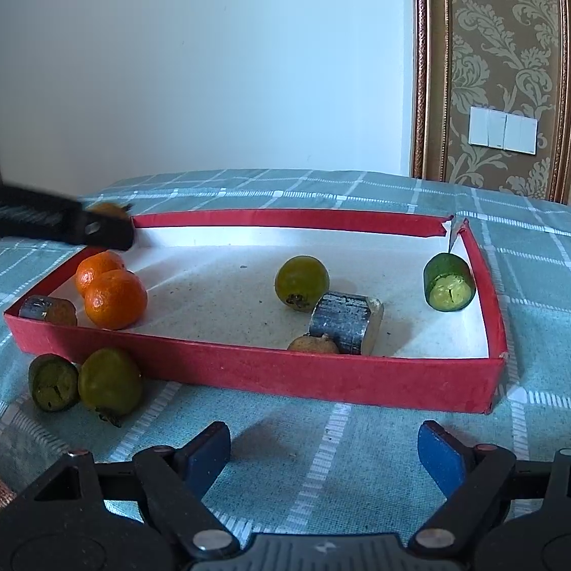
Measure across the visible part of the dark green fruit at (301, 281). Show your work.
Real span: about 3.5 cm
Endpoints: (284, 303), (319, 260)
Span in the image = sqrt((319 - 284)^2 + (303 - 260)^2) = 55 px
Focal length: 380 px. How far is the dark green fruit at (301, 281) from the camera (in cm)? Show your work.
Depth = focal length * real span / span in the image = 380 * 3.5 / 55 = 24.2 cm
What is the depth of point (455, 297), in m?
0.231
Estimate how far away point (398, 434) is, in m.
0.166
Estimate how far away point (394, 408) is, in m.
0.179
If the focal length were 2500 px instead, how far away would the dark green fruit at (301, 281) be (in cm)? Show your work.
Depth = focal length * real span / span in the image = 2500 * 3.5 / 55 = 159.1 cm
